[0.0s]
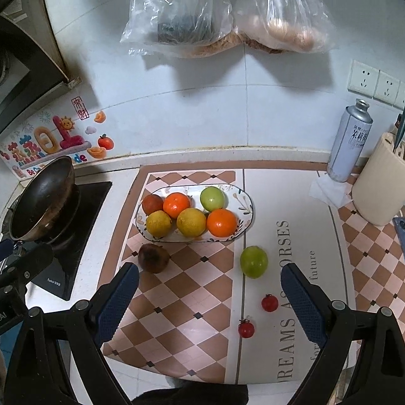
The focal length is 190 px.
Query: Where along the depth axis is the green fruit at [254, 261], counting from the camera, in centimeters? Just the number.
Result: 33.6
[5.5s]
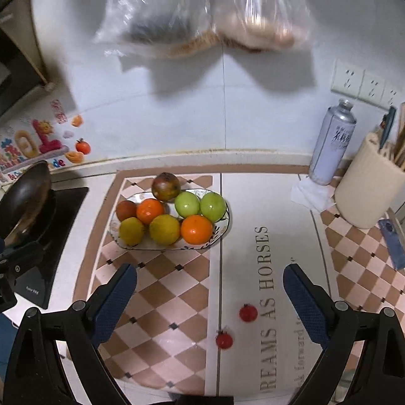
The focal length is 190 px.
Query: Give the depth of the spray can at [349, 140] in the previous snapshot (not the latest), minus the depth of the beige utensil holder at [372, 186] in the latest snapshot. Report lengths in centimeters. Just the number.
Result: 5.4
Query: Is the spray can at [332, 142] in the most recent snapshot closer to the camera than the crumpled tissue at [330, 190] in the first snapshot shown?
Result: Yes
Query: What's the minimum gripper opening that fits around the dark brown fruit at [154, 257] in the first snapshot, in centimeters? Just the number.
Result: 6.3
